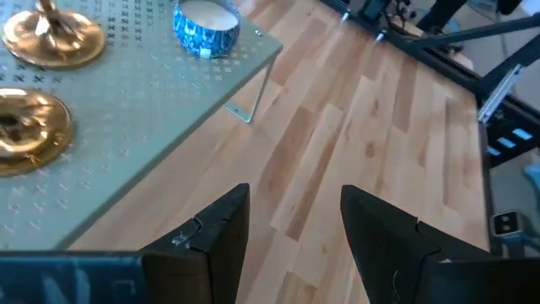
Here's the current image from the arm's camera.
1. After going 33 centimetres forward, am I still short of the blue-and-white patterned candle tin located at x=207, y=18? (Y/N)
N
2. Could you work out how far sideways the hand must move to line up with the blue-and-white patterned candle tin located at x=207, y=18? No need to be exact. Write numbers in words.
seven centimetres left
3. Vertical offset of the blue-and-white patterned candle tin located at x=207, y=18 w.r.t. gripper axis, gripper frame. No need to be exact. Write numbers in words.
nine centimetres up
